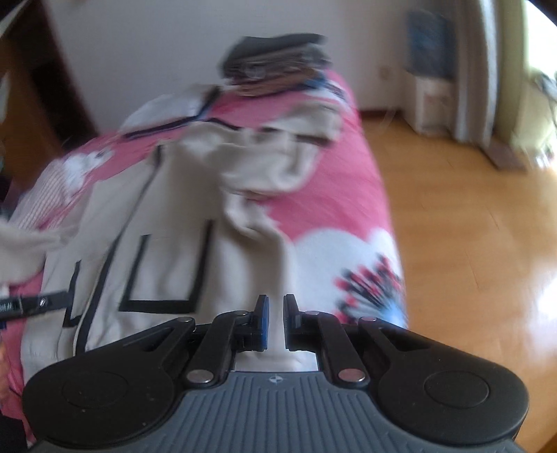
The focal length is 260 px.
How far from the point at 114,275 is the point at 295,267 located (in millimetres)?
244

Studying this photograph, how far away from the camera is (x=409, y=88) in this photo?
119.3 centimetres

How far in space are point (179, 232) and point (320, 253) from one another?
184 millimetres

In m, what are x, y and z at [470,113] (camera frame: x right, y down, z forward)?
(1.043, -0.679, 0.991)

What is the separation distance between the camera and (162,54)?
1239 mm

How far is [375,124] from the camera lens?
1.402 meters

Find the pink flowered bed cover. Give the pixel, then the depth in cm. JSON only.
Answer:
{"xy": [348, 181], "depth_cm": 32.9}

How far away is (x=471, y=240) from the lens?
759 mm

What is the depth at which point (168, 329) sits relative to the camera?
0.260 ft

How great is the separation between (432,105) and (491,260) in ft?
3.116

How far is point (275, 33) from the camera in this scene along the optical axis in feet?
3.815

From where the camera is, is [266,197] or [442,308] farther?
[442,308]

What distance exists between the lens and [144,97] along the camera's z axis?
4.818ft

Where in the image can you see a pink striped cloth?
(45, 194)

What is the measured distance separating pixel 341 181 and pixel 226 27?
145.6 centimetres

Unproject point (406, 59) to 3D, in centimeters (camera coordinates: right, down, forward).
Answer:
(78.9, -108.7, 115.6)

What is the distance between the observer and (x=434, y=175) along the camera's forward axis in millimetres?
1019

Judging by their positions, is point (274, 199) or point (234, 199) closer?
point (234, 199)

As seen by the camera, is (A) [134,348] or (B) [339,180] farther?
(B) [339,180]
